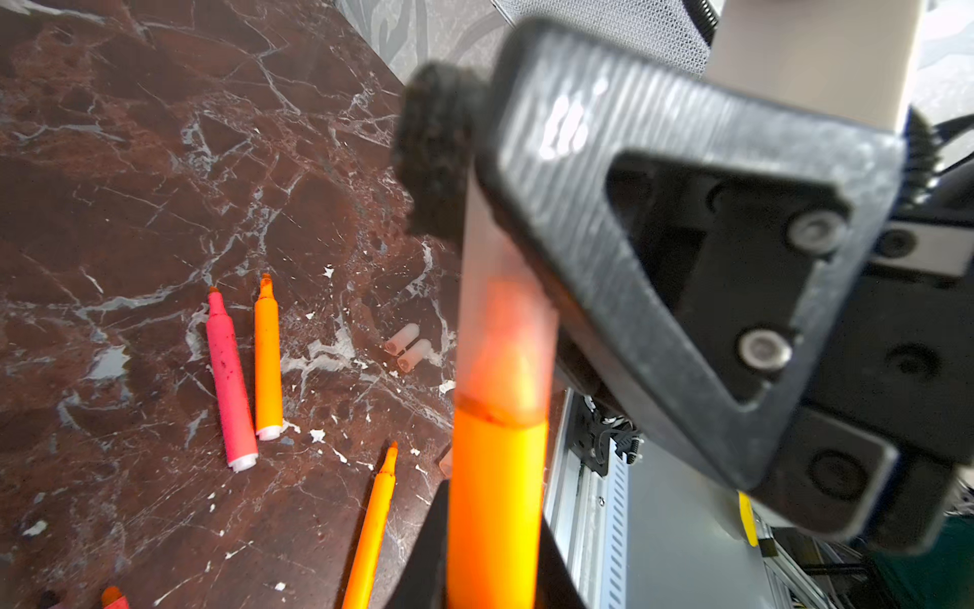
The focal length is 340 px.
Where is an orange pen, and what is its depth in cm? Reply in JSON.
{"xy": [265, 309], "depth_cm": 26.1}
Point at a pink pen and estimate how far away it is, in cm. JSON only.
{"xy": [228, 375], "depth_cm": 22.4}
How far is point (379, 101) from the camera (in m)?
0.54
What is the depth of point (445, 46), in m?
0.64
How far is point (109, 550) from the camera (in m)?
0.17
